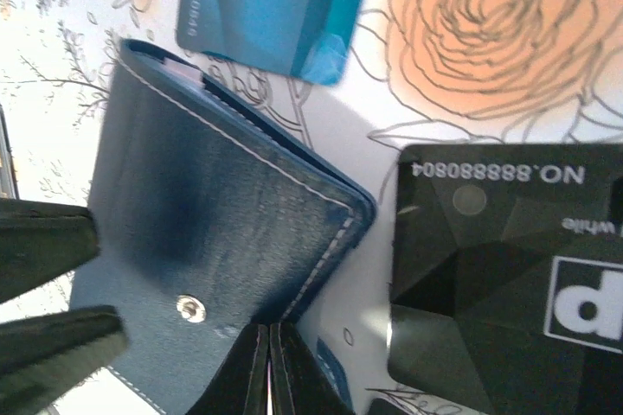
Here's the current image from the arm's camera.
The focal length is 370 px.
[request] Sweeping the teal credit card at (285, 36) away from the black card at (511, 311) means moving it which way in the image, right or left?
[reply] left
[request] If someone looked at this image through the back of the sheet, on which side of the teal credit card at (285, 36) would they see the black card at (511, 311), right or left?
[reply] left
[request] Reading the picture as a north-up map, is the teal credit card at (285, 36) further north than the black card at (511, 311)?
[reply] yes
